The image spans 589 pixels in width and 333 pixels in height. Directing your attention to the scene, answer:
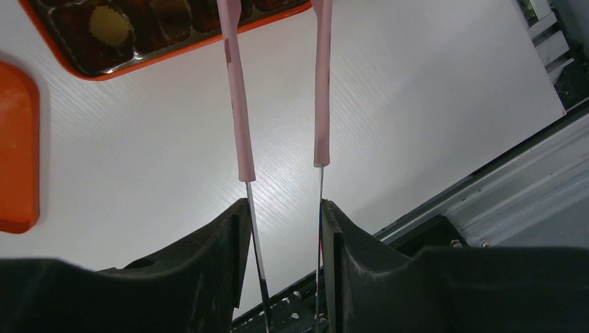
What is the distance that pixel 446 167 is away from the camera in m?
0.304

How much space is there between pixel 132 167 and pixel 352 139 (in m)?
0.216

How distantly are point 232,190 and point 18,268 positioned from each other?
28.6 centimetres

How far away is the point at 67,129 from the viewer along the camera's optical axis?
28.8 centimetres

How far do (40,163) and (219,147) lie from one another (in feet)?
0.587

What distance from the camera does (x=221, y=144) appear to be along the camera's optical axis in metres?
0.294

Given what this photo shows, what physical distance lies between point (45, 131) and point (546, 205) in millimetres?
500

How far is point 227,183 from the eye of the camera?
31.4 centimetres

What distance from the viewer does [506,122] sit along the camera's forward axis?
281 millimetres

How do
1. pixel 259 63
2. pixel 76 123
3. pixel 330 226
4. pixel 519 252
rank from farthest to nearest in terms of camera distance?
pixel 76 123
pixel 259 63
pixel 330 226
pixel 519 252

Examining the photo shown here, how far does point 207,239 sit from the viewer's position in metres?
0.094

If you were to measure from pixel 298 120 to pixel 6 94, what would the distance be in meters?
0.254

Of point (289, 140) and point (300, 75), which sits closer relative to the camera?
point (300, 75)

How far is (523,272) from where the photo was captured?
3.2 cm

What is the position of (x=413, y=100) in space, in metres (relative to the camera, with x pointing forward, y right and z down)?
(0.273, 0.105, -0.058)

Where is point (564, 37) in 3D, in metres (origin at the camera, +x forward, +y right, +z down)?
(0.265, 0.234, -0.112)

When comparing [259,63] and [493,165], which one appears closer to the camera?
[259,63]

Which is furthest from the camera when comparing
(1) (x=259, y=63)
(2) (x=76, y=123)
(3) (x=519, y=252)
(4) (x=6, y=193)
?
(4) (x=6, y=193)

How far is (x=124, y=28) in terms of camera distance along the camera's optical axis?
0.225 m

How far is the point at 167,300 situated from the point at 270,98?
23.5cm

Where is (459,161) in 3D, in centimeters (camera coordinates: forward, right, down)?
(30.0, 16.0, -0.5)

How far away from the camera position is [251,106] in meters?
0.277

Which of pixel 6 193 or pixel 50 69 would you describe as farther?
pixel 6 193
